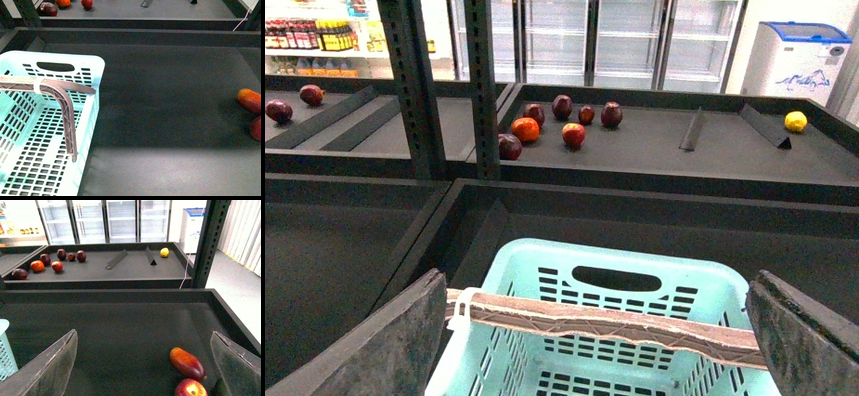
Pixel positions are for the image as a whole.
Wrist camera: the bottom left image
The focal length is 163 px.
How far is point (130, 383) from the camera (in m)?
0.48
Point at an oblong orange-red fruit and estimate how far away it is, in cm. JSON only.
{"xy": [188, 364], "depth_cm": 47.3}
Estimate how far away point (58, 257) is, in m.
1.36
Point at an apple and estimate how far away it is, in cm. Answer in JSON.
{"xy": [189, 389], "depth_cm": 39.8}
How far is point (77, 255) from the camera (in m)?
1.28
